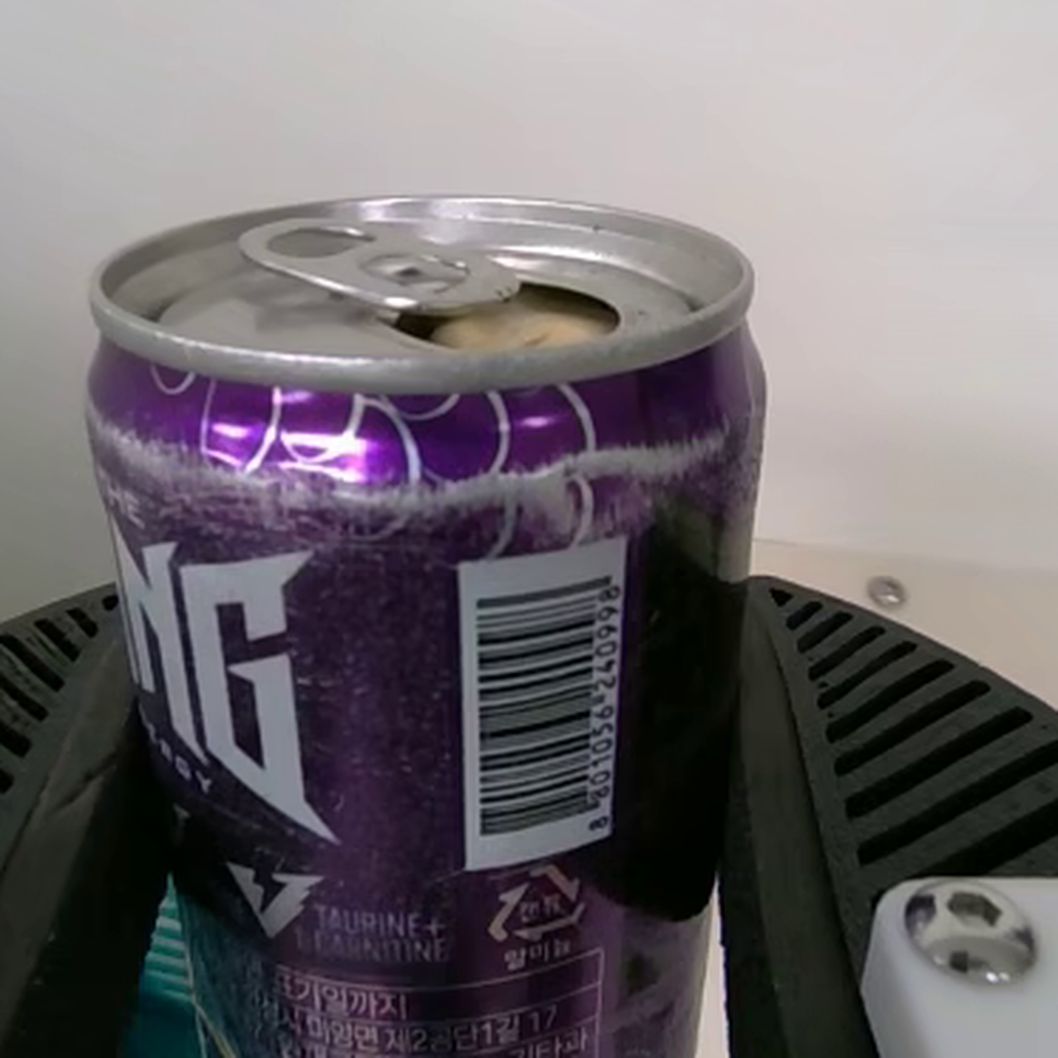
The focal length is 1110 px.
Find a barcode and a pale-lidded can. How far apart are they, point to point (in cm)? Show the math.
Barcode: at (540, 614), depth ≈ 8.1 cm
Pale-lidded can: at (426, 446), depth ≈ 7.5 cm
Gap across the image ≈ 1.4 cm
Depth gap = 8.1 - 7.5 = 0.6 cm
Distance = sqrt(gap across the image^2 + depth gap^2) = sqrt(1.4^2 + 0.6^2) = 1.5 cm
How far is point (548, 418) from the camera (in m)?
0.08
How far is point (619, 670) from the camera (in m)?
0.09
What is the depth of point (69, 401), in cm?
43.2
